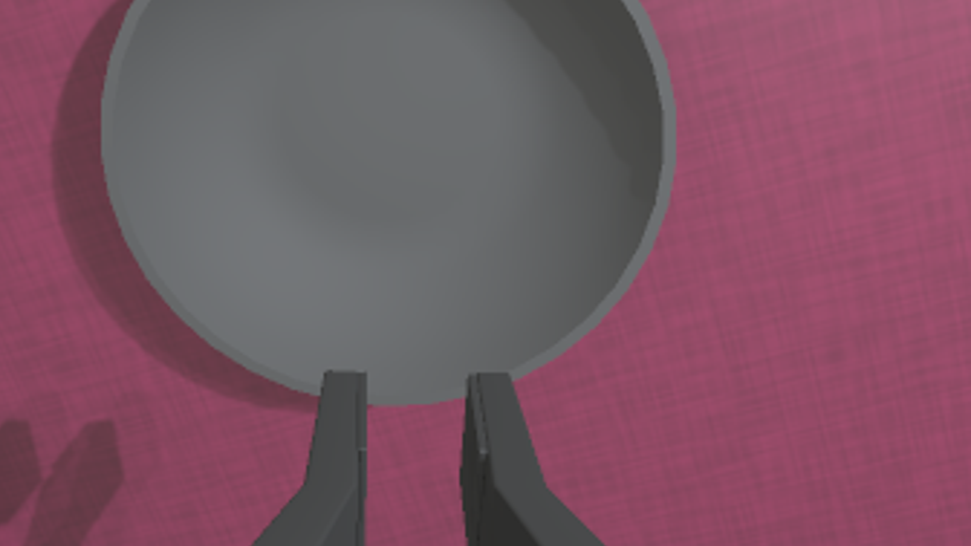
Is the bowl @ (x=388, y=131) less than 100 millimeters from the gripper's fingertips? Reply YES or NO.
NO.
